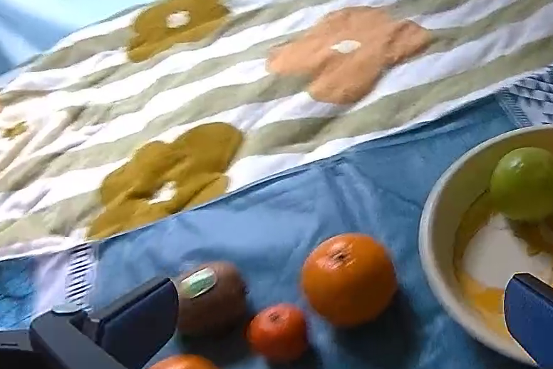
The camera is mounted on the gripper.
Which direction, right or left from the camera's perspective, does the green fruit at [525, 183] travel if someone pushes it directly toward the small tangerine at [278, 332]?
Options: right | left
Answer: left
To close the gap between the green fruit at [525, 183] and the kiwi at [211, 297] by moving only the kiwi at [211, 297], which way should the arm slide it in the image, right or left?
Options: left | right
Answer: right
